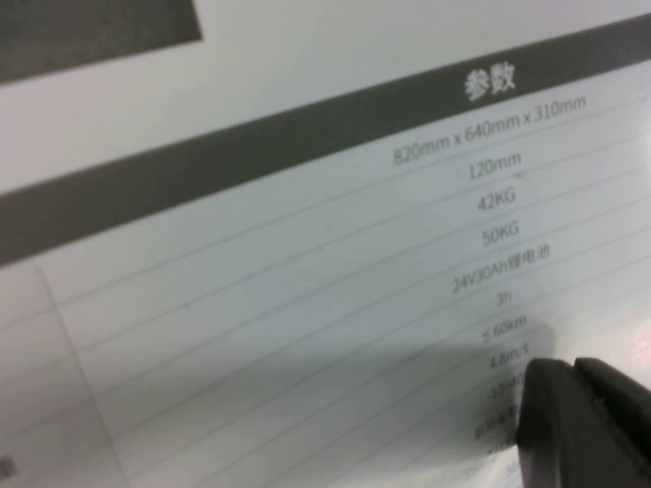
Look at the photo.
The camera is separated from the printed table at [305, 254] by 9.2 centimeters.
The camera is separated from point [506, 256] by 10.9 centimeters.
From the viewpoint of this photo, point [150, 222] is 8.1 centimeters away.
Point [572, 336] has a depth from the camera of 12.1 centimeters.
A string stretched from point [150, 222] to point [203, 462] would measure 3.7 centimeters.
The depth of point [203, 462] is 9.2 centimeters.
The depth of point [466, 185] is 10.2 centimeters.
